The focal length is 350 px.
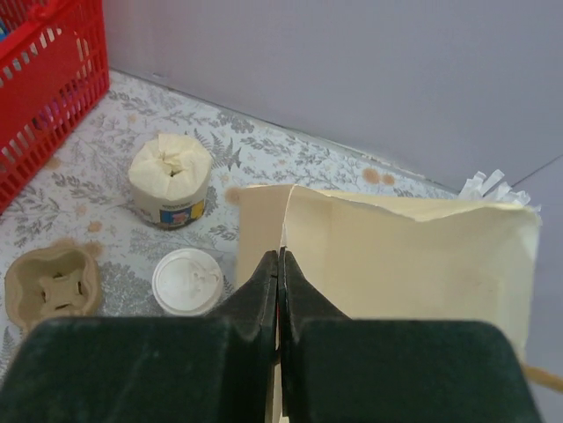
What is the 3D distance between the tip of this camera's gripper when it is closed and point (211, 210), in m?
0.481

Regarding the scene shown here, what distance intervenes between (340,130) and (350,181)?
0.108 meters

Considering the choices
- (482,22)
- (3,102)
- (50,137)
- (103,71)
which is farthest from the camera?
(103,71)

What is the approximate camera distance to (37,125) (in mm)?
513

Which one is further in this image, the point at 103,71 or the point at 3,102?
the point at 103,71

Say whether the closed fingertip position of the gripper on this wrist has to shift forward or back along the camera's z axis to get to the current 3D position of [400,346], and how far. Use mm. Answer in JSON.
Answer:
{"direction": "back", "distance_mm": 117}

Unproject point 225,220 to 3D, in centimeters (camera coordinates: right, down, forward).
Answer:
(-9.9, 0.9, 61.1)

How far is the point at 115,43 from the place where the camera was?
65.8 cm

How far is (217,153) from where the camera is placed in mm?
665

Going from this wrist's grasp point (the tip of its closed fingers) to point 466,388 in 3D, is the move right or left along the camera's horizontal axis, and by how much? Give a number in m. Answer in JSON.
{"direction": "right", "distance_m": 0.017}

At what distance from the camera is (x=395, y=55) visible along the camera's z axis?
1.816ft

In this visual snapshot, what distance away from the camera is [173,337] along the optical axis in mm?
33

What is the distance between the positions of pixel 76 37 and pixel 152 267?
0.359 metres

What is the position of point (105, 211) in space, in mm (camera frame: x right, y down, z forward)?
(-293, -7, 570)

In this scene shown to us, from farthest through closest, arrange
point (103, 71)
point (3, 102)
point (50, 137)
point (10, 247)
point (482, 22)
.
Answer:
point (103, 71)
point (50, 137)
point (10, 247)
point (482, 22)
point (3, 102)

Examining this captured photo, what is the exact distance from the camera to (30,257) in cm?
45.4

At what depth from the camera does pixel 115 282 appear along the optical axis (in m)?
0.528

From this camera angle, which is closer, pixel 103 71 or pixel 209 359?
pixel 209 359

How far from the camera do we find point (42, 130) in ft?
1.735

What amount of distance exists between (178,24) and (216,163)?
0.812 feet

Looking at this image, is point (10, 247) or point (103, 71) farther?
point (103, 71)

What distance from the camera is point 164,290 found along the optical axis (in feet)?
1.405

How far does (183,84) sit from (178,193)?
12.94 inches

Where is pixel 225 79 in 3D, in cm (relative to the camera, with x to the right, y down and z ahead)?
(-11.0, -26.5, 67.5)

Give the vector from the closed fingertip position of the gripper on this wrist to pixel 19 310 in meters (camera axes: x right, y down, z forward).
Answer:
(-0.328, 0.100, 0.280)

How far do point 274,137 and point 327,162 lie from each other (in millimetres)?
122

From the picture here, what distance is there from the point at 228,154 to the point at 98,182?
0.770 feet
